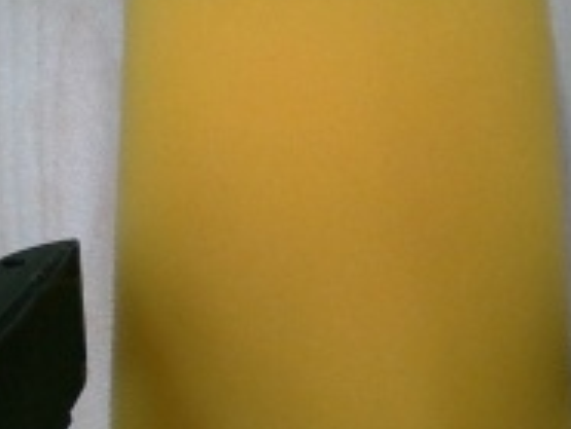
[request] Estimate the distance from the camera to the sponge at (341, 242).
(A) 17.6 centimeters (B) 8.7 centimeters
[reply] B
[request] Would the point at (344, 50) be more than 4 centimeters from the camera in this shot?
(A) No (B) Yes
[reply] B
[request] distance between the sponge at (341, 242) and the point at (405, 362)?
(A) 3.7 centimeters (B) 8.0 centimeters (C) 17.2 centimeters (D) 1.7 centimeters
[reply] D
[request] From where this photo was taken, how far away is the point at (29, 60)?
(A) 14.6 centimeters (B) 27.7 centimeters
[reply] A
[request] Compute the depth of the point at (316, 334) in camera coordinates.
(A) 1.9 centimeters (B) 8.5 centimeters (C) 4.0 centimeters
[reply] B
[request] Which one is farther, camera-wise: the point at (263, 344) or the point at (47, 78)?
(A) the point at (263, 344) (B) the point at (47, 78)
[reply] B
[request] the depth at the point at (405, 362)?
(A) 16.3 centimeters (B) 8.4 centimeters
[reply] B
